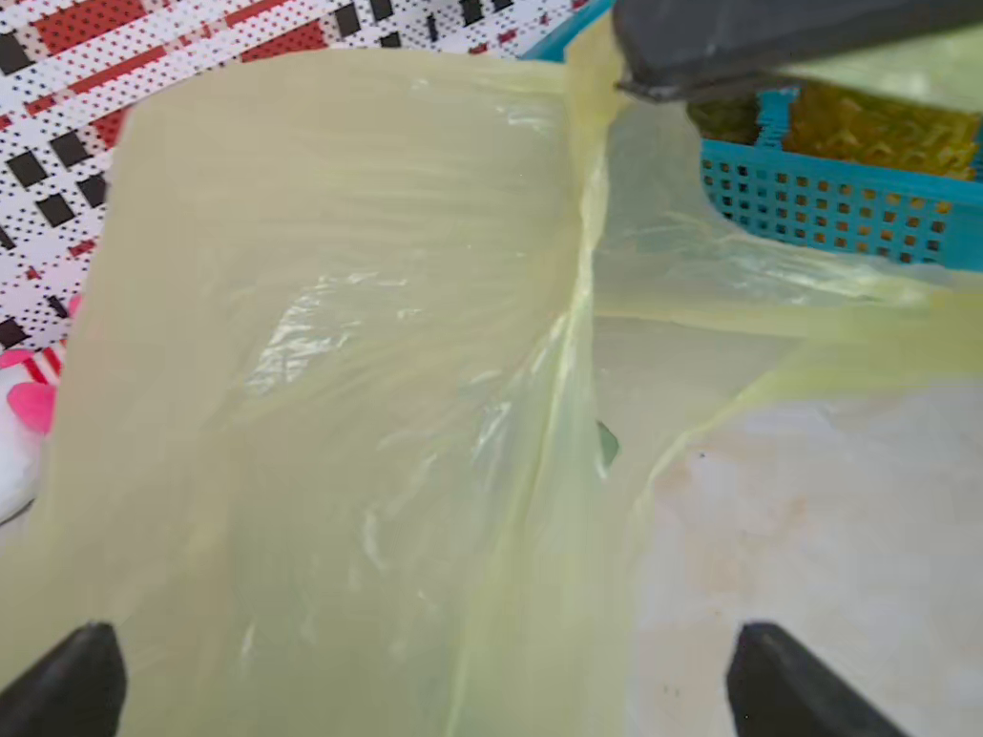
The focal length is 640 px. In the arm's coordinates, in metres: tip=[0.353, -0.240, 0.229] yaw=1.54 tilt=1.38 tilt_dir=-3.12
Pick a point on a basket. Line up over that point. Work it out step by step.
Basket: at (802, 200)
Where the gripper would land: below the picture
Offset right in the picture ≈ 0.189 m
Offset up in the picture ≈ 0.274 m
Picture right, in the arm's axes = (cos(yaw), sin(yaw)) = (cos(1.54), sin(1.54)) = (0.031, 1.000)
Picture up, in the arm's axes = (-sin(yaw), cos(yaw)) = (-1.000, 0.031)
Move = offset right × picture right + offset up × picture up = 0.189 × (0.031, 1.000) + 0.274 × (-1.000, 0.031) = (-0.268, 0.197) m
New position = tip + move = (0.353, -0.240) + (-0.268, 0.197) = (0.085, -0.043) m
Distance to move = √((-0.268)² + 0.197²) = 0.333 m
Lined up already (within 0.02 m)? 0.333 ≥ 0.02, so no
